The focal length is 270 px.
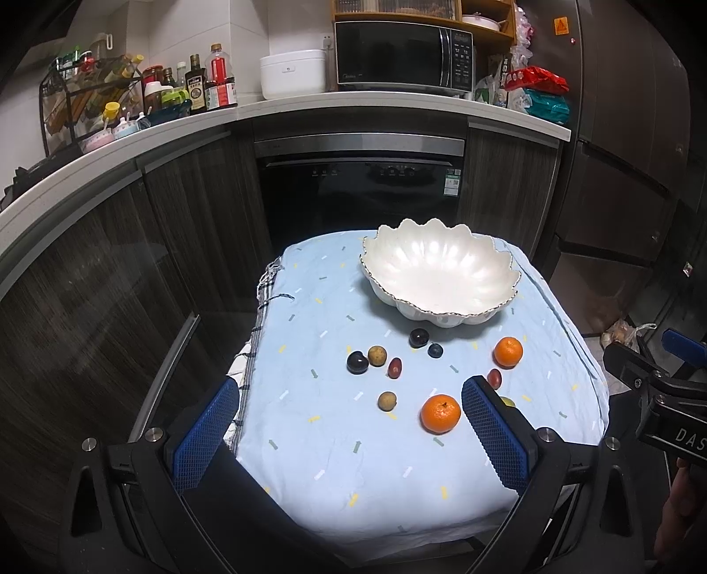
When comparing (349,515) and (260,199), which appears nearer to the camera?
(349,515)

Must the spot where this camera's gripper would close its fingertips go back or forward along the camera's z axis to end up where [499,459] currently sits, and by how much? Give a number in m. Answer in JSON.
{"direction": "back", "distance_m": 0.062}

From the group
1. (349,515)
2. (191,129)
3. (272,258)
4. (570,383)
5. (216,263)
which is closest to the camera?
(349,515)

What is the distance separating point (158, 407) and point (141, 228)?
32.0 cm

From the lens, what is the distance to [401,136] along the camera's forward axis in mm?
604

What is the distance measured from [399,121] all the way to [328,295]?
0.493 metres

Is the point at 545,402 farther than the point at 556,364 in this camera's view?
No

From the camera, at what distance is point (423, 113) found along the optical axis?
55.4cm

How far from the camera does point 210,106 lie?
1.885 ft

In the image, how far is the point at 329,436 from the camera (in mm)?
286

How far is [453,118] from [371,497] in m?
0.793

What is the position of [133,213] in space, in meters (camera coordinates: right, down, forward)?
(-0.346, -0.139, 0.314)

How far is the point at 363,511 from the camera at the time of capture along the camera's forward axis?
0.217 m

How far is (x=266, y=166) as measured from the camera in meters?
0.682

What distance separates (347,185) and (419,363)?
0.555 m

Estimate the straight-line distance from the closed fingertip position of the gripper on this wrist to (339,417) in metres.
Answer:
0.205

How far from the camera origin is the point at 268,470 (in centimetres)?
25.0

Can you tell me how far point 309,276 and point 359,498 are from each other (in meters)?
0.389

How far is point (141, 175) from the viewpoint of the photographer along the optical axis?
0.313 m

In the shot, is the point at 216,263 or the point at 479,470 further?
the point at 216,263

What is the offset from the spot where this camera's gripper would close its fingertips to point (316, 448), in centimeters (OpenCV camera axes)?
(-3.8, 13.3, 14.4)

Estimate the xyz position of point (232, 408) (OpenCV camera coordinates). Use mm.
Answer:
(-48, 44, 98)

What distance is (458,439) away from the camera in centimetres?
27.1

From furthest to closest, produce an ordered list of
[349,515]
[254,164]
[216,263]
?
[254,164], [216,263], [349,515]

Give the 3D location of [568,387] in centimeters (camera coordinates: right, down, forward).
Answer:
(32.8, 13.0, 29.1)

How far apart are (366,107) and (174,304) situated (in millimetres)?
638

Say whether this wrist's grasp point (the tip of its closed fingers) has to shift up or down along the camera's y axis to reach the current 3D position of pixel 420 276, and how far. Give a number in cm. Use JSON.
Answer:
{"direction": "up", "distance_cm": 8.1}
